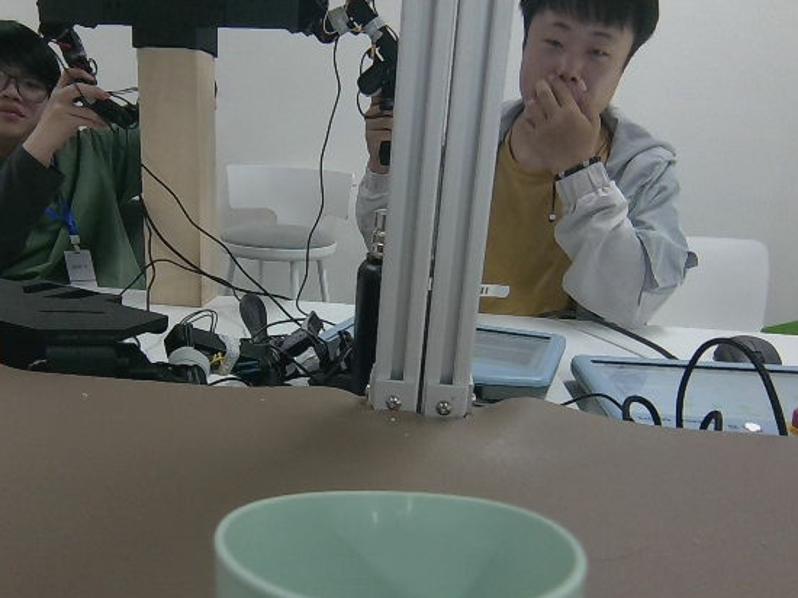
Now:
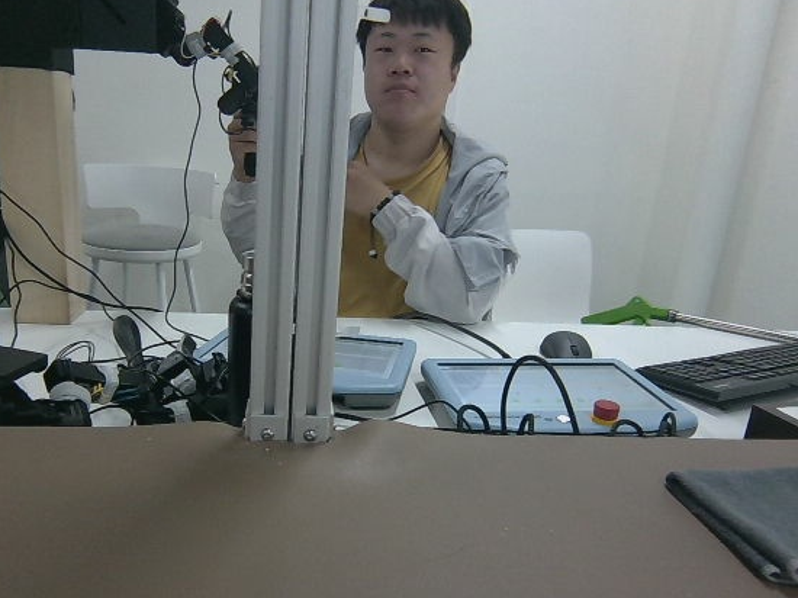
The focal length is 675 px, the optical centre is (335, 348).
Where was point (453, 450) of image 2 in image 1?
[621, 439]
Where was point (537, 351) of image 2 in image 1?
[711, 356]
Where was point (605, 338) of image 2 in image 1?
[792, 348]
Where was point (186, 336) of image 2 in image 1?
[313, 314]
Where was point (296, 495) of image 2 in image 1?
[425, 471]
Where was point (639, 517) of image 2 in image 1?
out of view
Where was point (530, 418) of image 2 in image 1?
[716, 416]
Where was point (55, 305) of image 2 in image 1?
[188, 287]
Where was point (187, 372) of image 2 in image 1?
[312, 350]
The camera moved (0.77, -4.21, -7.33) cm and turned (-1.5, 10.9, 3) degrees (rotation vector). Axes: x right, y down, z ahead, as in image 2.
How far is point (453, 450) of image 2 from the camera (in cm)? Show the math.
Same point in image 1: (621, 439)
Lens distortion: small
Without the rotation = (621, 439) rotated by (1.5, -10.9, -3) degrees = (482, 405)
Parallax in y = 405 - 450 = -45 px
Pixels from centre = 405 - 348 = 57 px
Depth = (focal length * move down - pixels from centre * move ahead) / parallax = (675 * (-4.21) - 57 * (-7.33)) / (-45) = (-2841.75 - (-417.81)) / (-45) = -2423.94 / (-45) = 53.9 cm
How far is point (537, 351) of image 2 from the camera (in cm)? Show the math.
Same point in image 1: (711, 356)
Lens distortion: small
Without the rotation = (711, 356) rotated by (1.5, -10.9, -3) degrees = (557, 323)
Parallax in y = 323 - 351 = -28 px
Pixels from centre = 323 - 348 = -25 px
Depth = (focal length * move down - pixels from centre * move ahead) / parallax = (675 * (-4.21) - (-25) * (-7.33)) / (-28) = (-2841.75 - 183.25) / (-28) = -3025 / (-28) = 108.0 cm
